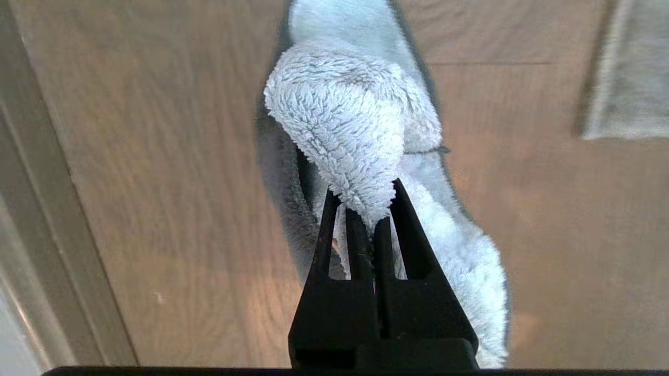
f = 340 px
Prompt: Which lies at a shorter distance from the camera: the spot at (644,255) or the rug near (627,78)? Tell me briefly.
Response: Should be the rug near (627,78).

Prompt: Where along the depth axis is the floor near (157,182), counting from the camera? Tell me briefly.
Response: 0.289 m, roughly.

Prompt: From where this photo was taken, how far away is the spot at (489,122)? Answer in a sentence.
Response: It's 0.248 m away.

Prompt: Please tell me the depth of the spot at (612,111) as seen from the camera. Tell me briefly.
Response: 0.238 m from the camera.

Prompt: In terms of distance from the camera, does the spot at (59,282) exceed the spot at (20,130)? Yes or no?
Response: Yes.

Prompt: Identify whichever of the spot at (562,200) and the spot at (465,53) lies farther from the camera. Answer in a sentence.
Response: The spot at (562,200) is further away.

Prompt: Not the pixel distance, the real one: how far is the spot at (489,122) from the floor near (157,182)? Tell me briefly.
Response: Looks like 0.271 m.

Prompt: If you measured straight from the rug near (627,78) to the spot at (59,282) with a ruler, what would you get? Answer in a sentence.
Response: That's roughly 0.459 m.

